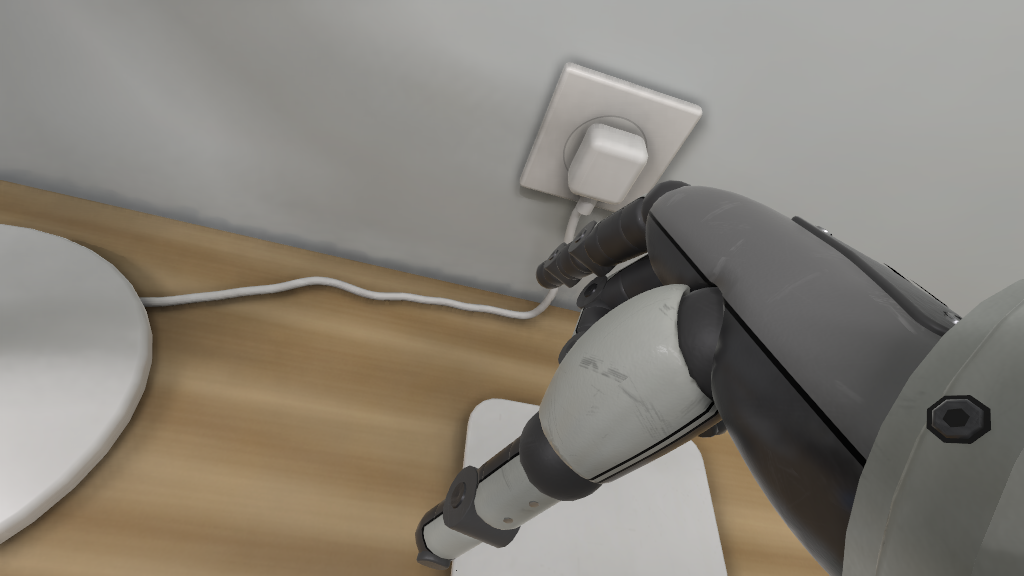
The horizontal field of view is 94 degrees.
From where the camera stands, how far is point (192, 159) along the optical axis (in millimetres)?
319

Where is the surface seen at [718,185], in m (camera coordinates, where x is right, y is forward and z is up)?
(0.137, 0.316, 0.068)

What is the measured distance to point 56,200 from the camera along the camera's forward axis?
329mm

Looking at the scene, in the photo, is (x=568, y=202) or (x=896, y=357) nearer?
(x=896, y=357)

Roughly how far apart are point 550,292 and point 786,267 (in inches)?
11.53

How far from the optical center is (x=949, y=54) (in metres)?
0.246

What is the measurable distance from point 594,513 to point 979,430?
0.283 metres

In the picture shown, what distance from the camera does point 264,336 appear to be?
1.028ft

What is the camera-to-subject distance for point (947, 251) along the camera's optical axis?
351 mm

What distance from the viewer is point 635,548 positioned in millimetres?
283

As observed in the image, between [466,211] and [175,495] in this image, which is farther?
[466,211]

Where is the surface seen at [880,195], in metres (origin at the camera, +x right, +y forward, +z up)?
(0.245, 0.316, 0.061)

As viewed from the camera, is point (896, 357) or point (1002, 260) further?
point (1002, 260)

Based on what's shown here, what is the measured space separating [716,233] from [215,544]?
28.0 centimetres

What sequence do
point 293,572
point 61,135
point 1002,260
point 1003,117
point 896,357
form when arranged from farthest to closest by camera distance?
point 1002,260 > point 61,135 > point 1003,117 > point 293,572 > point 896,357

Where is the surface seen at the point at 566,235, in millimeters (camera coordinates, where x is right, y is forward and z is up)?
(37, 323, 36)

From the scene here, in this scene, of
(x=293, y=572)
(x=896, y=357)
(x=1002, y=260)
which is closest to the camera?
(x=896, y=357)

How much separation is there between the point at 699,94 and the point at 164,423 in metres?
0.352

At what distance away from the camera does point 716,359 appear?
0.069 meters

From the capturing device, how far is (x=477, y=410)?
307 mm

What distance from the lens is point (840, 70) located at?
0.835ft

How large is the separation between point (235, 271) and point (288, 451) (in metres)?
0.139

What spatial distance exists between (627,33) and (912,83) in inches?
6.28
